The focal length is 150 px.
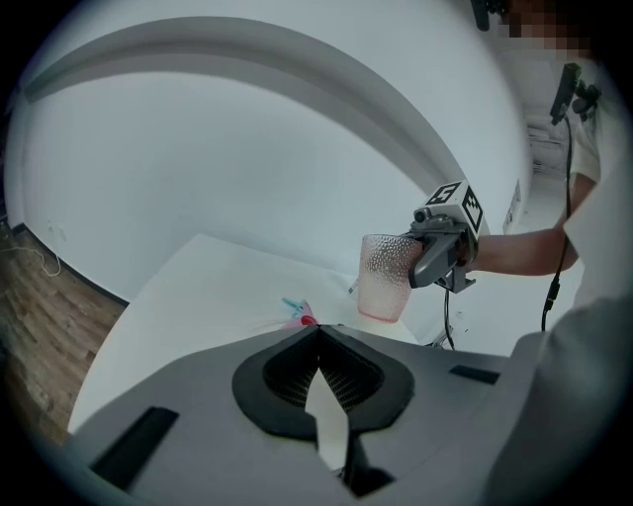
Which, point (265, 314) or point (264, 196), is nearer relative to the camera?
point (265, 314)

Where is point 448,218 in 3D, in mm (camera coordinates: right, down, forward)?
(170, -45, 154)

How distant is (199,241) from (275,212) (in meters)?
0.293

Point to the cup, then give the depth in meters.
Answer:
(384, 280), 0.150 meters

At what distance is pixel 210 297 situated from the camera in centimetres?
27.8

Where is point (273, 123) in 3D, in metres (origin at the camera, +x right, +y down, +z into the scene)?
(-0.155, -0.462, 0.417)

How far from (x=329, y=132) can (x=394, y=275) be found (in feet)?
1.913

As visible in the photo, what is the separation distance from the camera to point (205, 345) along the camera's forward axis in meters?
0.191

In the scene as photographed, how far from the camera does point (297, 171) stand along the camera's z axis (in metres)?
0.513

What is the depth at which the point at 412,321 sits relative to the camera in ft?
4.099

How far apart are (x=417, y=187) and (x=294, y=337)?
87.7 centimetres

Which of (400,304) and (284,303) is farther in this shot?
(284,303)

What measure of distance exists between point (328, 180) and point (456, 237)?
50.8cm

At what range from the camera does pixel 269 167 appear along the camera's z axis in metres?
0.484

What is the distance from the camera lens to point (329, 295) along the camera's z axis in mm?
504

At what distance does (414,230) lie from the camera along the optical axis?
8.30 inches

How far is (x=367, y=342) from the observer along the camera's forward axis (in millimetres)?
79

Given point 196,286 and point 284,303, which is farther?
point 284,303
